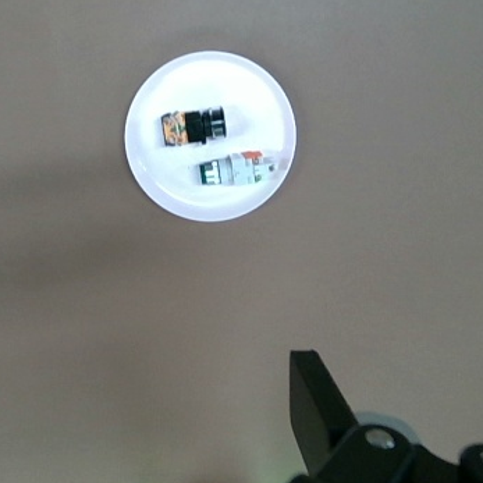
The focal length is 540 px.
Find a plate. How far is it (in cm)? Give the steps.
Pixel: (198, 205)
Endpoints: (124, 137), (295, 137)
Size in pixels = 295 - 124 = 171 px
Real size ~ 18.7 cm
Distance = focal length * real size / size in pixels = 540 * 18.7 / 171 = 59.1 cm
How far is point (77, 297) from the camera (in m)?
0.637
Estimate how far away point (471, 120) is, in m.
0.589
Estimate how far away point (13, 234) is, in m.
0.626
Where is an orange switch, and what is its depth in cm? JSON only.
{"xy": [191, 125], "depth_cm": 59.0}
